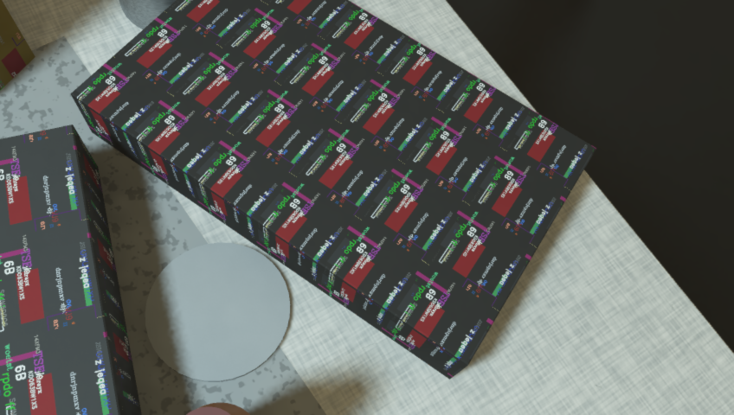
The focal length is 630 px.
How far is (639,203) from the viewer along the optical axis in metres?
1.50

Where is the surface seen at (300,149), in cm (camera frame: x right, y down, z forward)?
(-4.4, -3.9, 42.0)

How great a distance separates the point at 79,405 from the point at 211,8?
285 millimetres

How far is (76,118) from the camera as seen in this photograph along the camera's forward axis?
1.540 feet

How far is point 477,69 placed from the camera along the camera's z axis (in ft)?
1.73

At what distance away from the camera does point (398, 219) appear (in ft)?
1.33

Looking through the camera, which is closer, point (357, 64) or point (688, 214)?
point (357, 64)

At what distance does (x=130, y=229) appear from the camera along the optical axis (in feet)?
1.44

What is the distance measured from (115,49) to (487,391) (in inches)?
15.01

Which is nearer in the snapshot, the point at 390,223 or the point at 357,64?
the point at 390,223

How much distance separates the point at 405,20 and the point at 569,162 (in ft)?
0.65

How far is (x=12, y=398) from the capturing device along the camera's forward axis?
0.33 metres

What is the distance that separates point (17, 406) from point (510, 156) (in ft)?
1.08

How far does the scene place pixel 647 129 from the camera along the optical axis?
1589 mm

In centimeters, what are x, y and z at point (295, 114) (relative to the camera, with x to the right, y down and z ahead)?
(-4.9, -6.4, 43.1)

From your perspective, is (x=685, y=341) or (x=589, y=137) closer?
(x=685, y=341)

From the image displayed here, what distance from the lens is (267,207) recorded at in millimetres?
400
